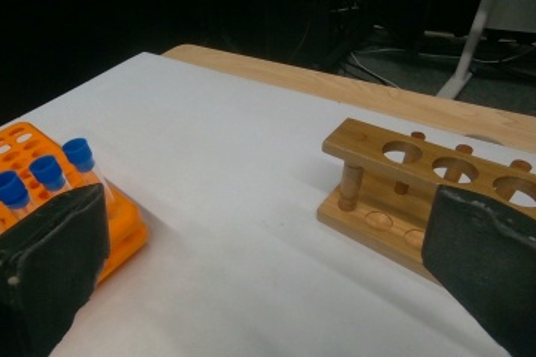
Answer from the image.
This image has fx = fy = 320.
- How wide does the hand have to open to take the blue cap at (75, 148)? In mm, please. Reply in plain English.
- Around 15 mm across.
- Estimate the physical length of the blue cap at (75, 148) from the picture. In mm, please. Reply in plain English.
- close to 22 mm
